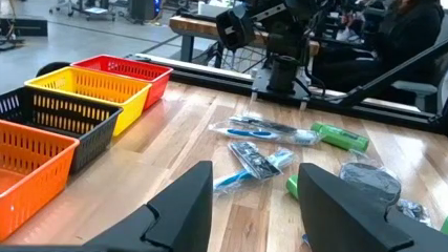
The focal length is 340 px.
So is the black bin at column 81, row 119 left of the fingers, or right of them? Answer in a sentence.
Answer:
To bring the tool in line with the black bin at column 81, row 119, nudge it left.
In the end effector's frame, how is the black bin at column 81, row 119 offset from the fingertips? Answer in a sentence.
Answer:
Measured from the fingertips in the gripper's frame, the black bin at column 81, row 119 lies 21.3 cm left, 9.9 cm down and 34.7 cm forward.
